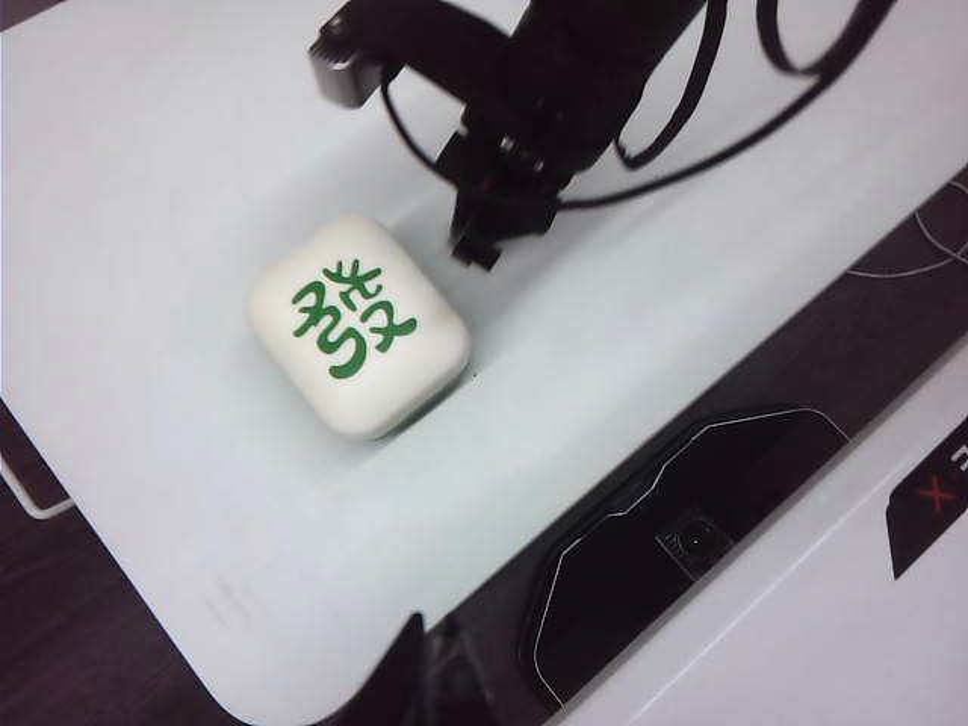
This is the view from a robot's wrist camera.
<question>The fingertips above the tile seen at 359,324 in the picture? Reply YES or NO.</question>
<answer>NO</answer>
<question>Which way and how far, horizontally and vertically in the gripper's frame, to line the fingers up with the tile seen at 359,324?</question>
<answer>Left 64mm, down 74mm</answer>
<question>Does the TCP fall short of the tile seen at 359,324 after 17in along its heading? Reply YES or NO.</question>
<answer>NO</answer>
